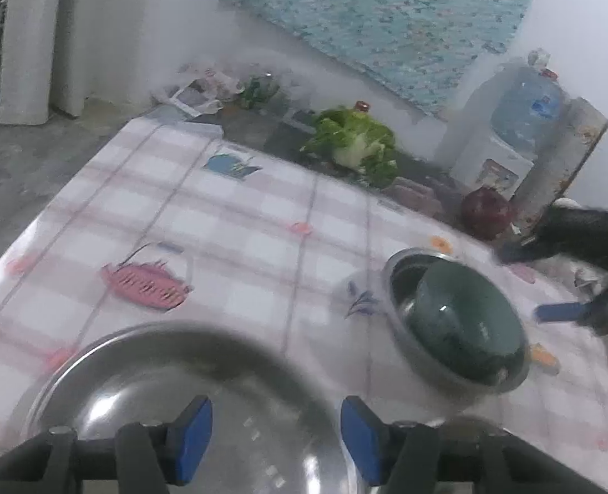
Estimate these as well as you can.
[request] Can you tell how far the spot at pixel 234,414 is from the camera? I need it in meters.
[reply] The depth is 0.250 meters.
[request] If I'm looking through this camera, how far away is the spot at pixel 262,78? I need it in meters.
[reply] Depth: 1.908 meters.
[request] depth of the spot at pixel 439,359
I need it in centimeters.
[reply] I'd estimate 31.9 centimeters.
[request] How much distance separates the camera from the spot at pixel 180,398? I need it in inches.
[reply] About 9.4 inches from the camera.
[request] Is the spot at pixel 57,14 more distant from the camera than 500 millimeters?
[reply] yes
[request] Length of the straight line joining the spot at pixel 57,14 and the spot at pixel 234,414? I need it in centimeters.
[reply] It comes to 163.6 centimeters.
